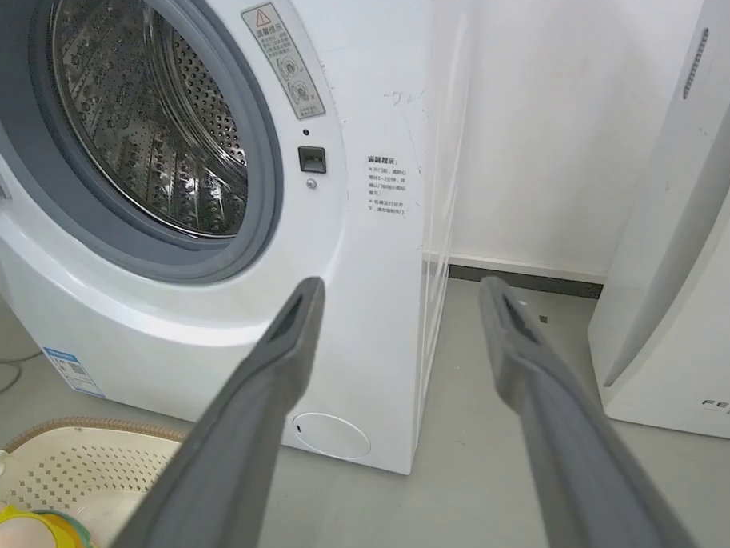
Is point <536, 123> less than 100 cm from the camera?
yes
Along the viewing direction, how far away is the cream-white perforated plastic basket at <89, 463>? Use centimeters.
Depth: 56.1 cm.
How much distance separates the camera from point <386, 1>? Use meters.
Close to 0.234 m.
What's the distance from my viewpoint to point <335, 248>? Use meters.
I'd say 0.380 m.
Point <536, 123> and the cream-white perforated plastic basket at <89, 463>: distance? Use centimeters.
Roughly 90.7 cm.
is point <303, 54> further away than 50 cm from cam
no
